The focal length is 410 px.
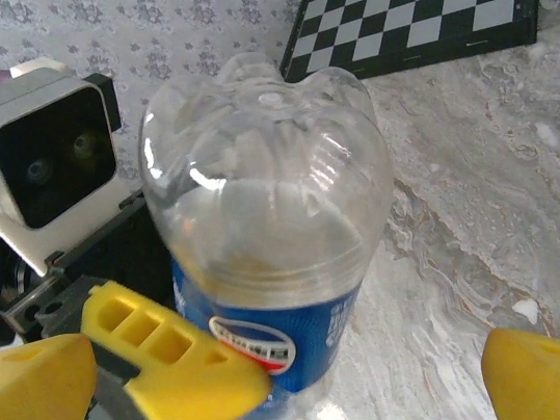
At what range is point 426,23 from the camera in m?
0.503

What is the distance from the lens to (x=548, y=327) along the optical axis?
0.339 metres

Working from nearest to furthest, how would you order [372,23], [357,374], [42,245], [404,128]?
[42,245] < [357,374] < [404,128] < [372,23]

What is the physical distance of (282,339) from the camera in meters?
0.118

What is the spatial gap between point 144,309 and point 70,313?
2.4 centimetres

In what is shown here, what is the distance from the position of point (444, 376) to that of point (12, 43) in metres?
0.650

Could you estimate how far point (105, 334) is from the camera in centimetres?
12.5

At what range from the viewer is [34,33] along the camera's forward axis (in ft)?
1.772

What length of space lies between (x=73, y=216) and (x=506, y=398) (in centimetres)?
16.4

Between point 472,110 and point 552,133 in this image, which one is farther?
point 472,110

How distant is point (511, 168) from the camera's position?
0.409 m

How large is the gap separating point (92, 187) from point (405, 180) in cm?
38.9

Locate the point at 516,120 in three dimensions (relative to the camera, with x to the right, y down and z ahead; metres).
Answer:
(0.254, -0.096, 0.426)

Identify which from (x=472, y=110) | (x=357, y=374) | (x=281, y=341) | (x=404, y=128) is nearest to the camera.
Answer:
(x=281, y=341)

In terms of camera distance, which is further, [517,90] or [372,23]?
[372,23]

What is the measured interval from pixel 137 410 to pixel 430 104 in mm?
483

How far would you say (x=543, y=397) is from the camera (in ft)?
0.242

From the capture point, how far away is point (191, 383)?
4.56 inches

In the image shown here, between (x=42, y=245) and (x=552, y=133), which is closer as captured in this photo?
(x=42, y=245)

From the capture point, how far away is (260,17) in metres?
0.693

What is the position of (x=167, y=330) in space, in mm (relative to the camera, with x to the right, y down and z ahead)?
(-35, 37, 127)

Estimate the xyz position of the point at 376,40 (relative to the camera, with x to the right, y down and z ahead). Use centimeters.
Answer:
(13.2, -23.3, 54.5)
